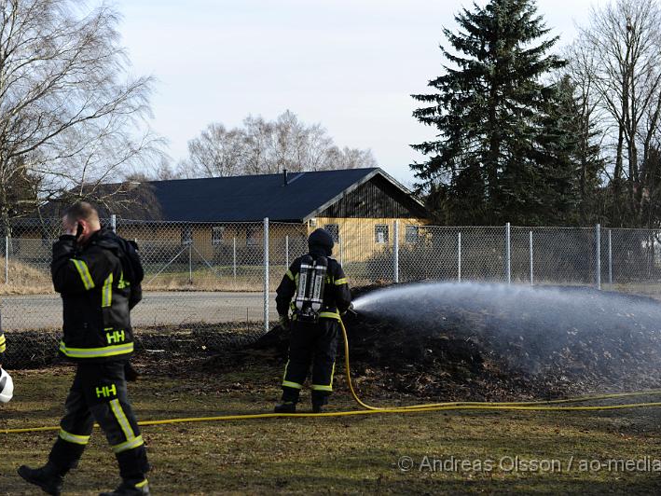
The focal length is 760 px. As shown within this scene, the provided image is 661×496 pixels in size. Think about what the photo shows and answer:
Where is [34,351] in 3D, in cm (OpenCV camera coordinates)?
(-404, 142, 1049)

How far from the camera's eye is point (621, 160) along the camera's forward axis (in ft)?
114

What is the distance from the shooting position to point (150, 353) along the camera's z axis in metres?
10.7

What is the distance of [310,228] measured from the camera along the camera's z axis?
2962 cm

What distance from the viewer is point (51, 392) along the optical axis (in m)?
8.36

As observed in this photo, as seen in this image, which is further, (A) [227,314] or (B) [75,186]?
(B) [75,186]

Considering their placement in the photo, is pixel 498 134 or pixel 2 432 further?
pixel 498 134

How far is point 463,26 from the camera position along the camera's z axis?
1242 inches

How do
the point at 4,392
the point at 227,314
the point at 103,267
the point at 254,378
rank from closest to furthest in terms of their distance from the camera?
the point at 103,267
the point at 4,392
the point at 254,378
the point at 227,314

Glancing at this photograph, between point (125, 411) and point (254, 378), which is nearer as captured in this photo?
point (125, 411)

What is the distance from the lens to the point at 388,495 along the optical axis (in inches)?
190

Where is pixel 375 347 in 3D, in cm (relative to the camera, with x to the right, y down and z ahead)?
(55, 123, 943)

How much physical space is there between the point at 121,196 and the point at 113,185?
577 mm

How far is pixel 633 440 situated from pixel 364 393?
9.56 feet

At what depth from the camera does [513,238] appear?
21076mm

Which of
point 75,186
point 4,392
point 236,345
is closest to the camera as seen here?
point 4,392

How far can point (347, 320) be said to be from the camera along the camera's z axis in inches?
407

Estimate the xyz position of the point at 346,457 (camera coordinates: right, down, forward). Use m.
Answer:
(0.12, 1.56, 5.71)

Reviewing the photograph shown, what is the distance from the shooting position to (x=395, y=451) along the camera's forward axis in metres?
5.89

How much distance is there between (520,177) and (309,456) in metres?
26.6

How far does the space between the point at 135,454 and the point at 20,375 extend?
5578 mm

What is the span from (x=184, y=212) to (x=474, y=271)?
28970mm

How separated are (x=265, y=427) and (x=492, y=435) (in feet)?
6.46
